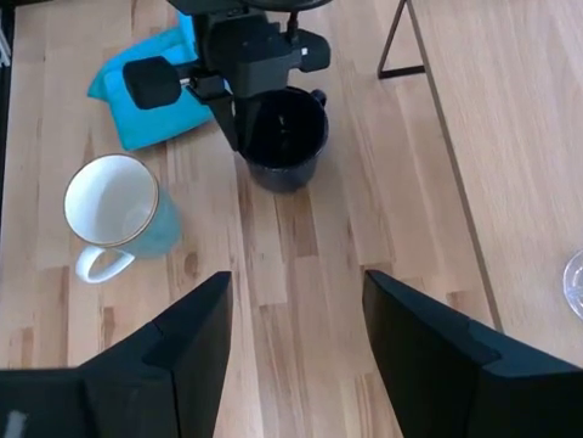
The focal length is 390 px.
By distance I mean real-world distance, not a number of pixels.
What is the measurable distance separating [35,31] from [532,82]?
671 millimetres

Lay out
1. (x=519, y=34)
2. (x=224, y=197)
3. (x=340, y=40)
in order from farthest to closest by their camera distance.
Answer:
(x=340, y=40), (x=224, y=197), (x=519, y=34)

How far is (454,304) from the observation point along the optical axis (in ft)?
1.510

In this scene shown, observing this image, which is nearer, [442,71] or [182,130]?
[442,71]

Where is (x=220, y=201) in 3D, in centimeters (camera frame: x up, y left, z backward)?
(2.2, 9.2, -49.8)

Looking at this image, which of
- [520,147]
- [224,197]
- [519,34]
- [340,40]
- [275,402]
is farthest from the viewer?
[340,40]

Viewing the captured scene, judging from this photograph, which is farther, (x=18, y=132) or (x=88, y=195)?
(x=18, y=132)

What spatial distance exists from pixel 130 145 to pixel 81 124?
9.6 cm

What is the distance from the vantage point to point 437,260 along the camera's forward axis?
1.558ft

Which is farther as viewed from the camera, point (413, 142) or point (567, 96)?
point (413, 142)

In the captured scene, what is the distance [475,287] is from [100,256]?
1.381ft

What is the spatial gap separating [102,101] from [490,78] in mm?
484

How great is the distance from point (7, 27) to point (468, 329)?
2.515 ft

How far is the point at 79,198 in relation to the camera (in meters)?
0.380

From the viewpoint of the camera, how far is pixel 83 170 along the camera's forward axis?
0.376 meters

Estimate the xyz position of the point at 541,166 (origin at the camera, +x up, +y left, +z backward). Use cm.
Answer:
(4.4, -20.8, -34.2)

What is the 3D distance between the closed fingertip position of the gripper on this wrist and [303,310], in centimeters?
36.1

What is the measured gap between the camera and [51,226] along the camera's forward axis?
490 mm

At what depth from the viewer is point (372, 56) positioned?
55.5 centimetres

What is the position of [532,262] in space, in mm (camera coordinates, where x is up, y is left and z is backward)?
(-34, -189, -321)

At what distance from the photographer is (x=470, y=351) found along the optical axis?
6.4cm

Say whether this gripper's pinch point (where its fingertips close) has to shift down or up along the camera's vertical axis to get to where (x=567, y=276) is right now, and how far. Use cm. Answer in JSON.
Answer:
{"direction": "down", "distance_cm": 2.6}

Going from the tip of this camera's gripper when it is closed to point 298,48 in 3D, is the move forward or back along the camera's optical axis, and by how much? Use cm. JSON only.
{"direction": "forward", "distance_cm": 19.5}

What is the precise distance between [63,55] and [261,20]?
41.6 centimetres

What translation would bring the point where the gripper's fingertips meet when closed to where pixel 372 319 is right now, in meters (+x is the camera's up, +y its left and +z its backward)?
(-0.006, -0.017, 0.010)

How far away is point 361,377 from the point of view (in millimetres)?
439

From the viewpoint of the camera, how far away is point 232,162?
0.512 meters
